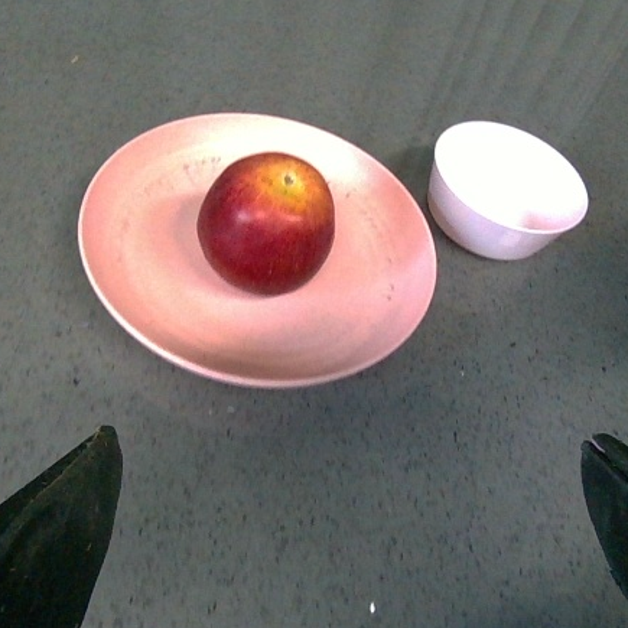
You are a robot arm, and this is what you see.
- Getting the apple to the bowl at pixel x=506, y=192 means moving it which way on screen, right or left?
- Right
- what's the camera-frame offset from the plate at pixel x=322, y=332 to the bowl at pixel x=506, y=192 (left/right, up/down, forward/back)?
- 15.4 cm to the right, 11.3 cm up, 11.3 cm forward
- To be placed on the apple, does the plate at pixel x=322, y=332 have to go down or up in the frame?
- Up
